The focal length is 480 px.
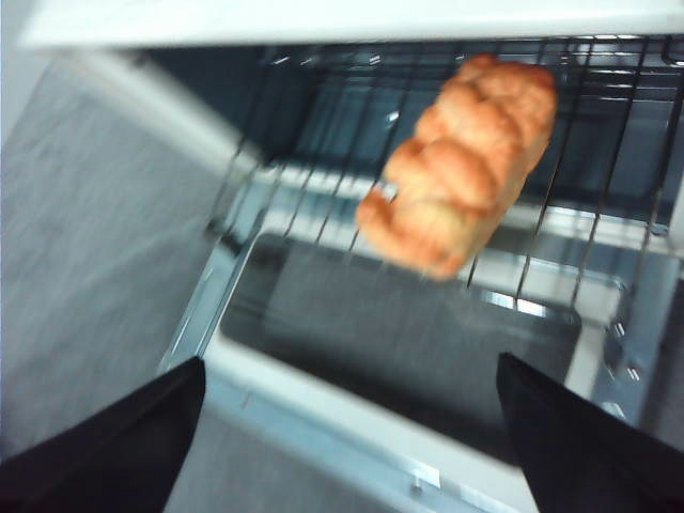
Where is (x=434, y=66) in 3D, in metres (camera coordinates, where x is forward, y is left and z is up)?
(0.336, -0.058, 0.131)

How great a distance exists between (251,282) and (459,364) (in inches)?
7.03

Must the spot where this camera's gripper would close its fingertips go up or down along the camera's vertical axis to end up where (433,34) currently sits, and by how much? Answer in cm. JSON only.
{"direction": "up", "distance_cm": 9.0}

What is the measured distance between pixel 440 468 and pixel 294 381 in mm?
117

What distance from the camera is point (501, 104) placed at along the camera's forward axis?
208 millimetres

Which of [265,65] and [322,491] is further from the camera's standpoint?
[265,65]

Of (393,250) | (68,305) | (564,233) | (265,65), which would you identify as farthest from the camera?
(68,305)

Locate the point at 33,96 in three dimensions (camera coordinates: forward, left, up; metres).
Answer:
(0.662, 0.435, 0.217)

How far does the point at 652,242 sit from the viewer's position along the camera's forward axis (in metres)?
0.224

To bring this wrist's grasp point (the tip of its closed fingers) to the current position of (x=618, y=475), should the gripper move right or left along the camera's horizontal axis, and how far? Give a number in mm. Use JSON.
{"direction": "right", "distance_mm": 41}

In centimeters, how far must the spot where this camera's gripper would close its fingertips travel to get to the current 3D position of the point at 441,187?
11.1

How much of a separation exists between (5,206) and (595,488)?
0.704 metres

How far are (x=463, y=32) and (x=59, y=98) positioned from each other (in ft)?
2.168

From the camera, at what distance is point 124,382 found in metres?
0.415

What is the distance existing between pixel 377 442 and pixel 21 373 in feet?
1.282

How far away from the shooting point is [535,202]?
259mm

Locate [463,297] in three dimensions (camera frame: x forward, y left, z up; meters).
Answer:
(0.308, -0.072, -0.027)

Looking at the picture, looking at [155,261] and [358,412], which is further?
[155,261]

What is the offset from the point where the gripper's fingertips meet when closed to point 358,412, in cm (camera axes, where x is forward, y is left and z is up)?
(18.7, -0.4, -7.1)

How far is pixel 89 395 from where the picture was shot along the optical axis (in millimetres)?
428

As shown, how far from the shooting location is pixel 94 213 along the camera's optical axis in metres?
0.513

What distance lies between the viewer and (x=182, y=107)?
0.297m

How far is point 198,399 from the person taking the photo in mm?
118

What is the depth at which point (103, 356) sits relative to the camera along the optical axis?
0.436 meters

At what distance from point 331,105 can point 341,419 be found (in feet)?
0.748

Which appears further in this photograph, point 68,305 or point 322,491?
point 68,305

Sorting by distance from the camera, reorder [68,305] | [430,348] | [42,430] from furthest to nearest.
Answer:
[68,305], [42,430], [430,348]
